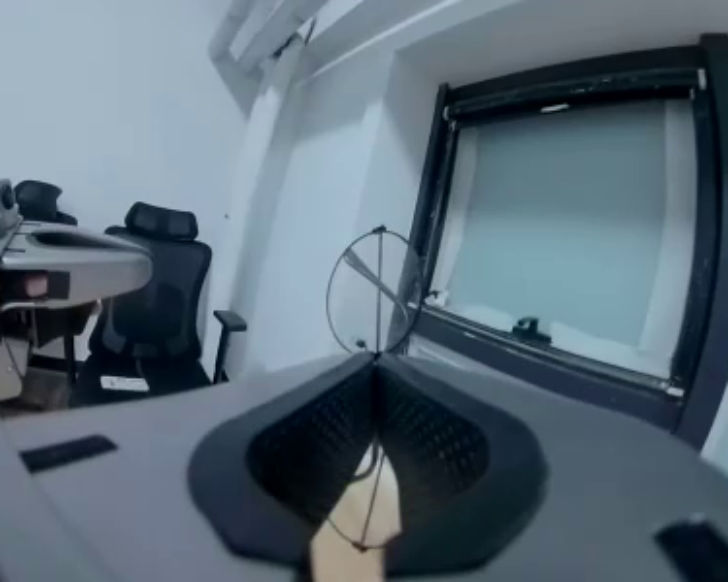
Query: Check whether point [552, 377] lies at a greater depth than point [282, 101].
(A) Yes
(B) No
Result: B
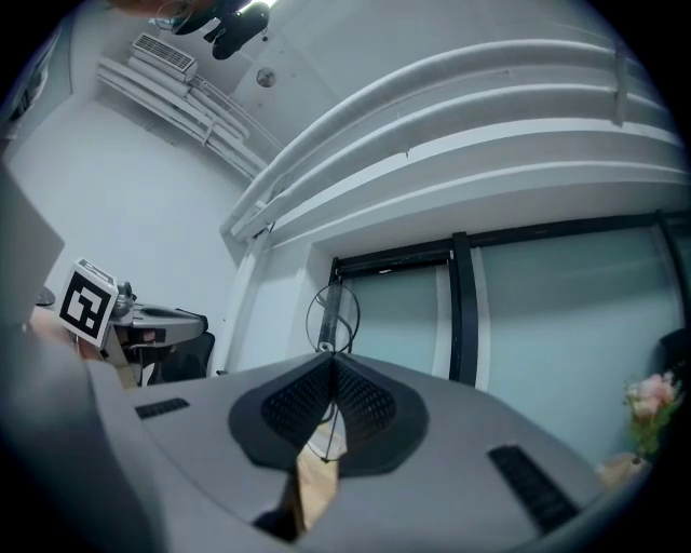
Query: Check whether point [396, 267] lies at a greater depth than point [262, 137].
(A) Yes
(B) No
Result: B
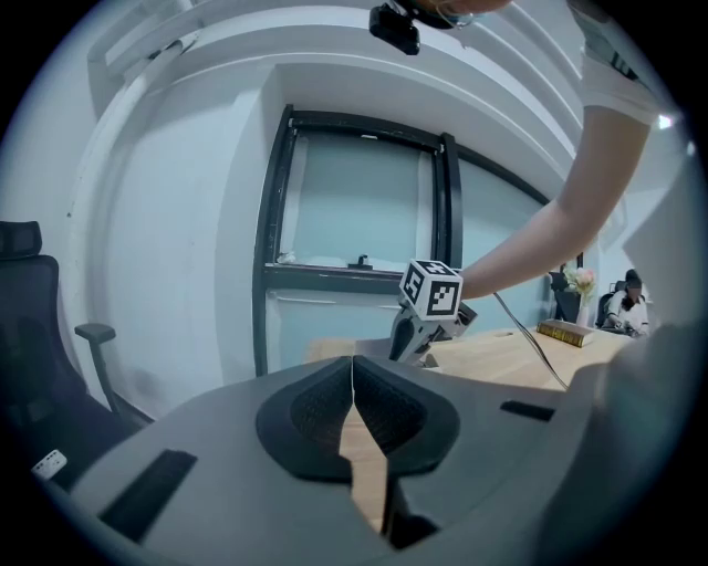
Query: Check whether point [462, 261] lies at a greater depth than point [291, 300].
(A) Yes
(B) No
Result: A
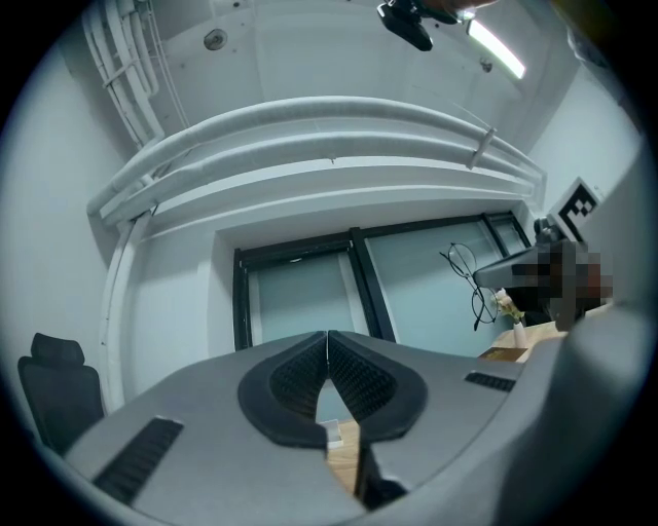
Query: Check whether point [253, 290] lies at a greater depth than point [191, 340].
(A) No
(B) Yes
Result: B
